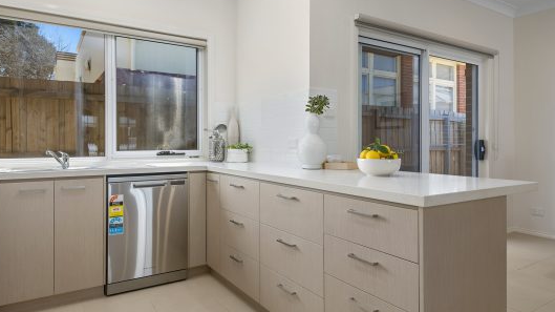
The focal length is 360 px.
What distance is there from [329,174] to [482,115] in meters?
3.09

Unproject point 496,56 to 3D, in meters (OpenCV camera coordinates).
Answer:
(2.53, -1.17, 4.27)

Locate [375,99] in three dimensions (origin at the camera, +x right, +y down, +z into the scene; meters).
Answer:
(0.88, -0.52, 3.29)

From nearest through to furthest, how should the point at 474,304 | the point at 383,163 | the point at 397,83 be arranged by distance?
the point at 474,304, the point at 383,163, the point at 397,83

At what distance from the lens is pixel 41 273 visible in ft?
7.35

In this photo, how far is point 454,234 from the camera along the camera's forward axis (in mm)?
1499

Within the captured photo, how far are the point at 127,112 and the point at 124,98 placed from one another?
0.13m

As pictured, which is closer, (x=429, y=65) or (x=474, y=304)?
(x=474, y=304)

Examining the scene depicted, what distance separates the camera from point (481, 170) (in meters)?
4.34

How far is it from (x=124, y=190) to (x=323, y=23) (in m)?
1.93

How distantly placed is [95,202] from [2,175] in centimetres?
57

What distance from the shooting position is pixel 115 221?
2.47 m

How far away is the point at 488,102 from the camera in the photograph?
4309mm

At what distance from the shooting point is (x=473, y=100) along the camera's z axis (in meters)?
4.31

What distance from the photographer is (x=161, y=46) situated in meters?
3.28

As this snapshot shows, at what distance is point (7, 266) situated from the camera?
2.13 m

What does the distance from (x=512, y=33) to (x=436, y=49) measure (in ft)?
4.78

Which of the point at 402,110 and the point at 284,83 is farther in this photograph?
the point at 402,110

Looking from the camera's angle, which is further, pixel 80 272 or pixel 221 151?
pixel 221 151

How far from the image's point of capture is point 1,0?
2396 mm

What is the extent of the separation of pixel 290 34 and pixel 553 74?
10.8ft

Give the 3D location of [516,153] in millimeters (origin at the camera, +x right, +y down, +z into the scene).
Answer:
(2856, -40, 4525)

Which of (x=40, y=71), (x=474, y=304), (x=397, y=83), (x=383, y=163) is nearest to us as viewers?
(x=474, y=304)
